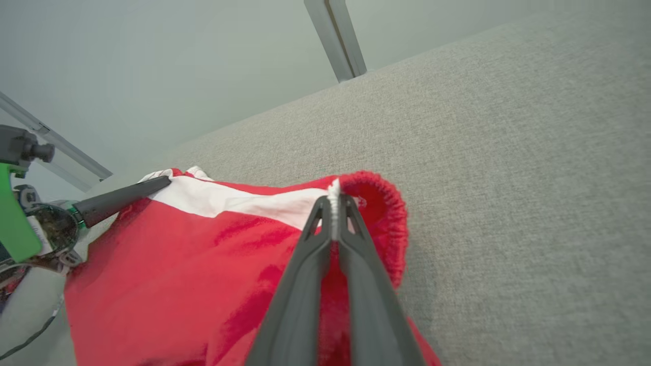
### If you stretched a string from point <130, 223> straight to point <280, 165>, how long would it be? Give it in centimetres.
I'd say 17.1 centimetres.

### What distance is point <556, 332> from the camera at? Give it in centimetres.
Roughly 9.2 centimetres.

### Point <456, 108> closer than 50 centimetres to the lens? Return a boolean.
true

